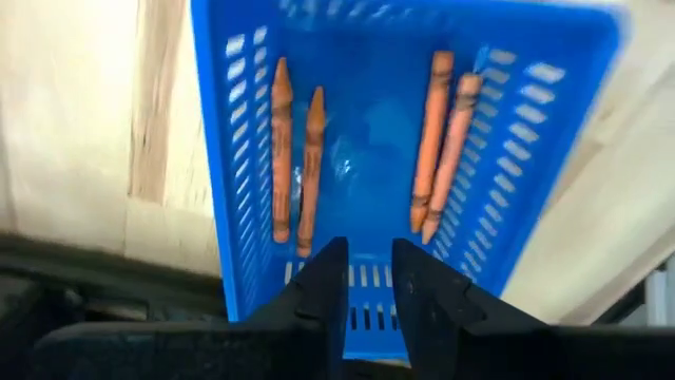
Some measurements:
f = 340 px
[INFO] the orange crayon located at (441, 67) approach depth from fingertips (centimeters): 5.4
[INFO] Up/down (gripper camera) from the tool axis to the orange crayon located at (441, 67): up
